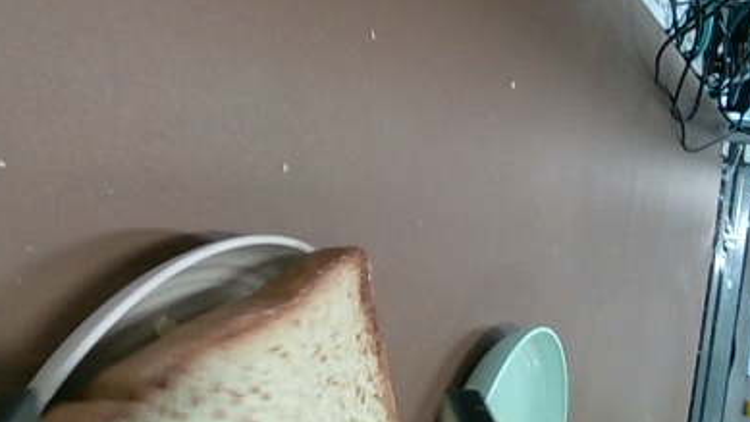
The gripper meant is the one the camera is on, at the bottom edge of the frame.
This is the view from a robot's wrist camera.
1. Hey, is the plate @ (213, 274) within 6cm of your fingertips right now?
no
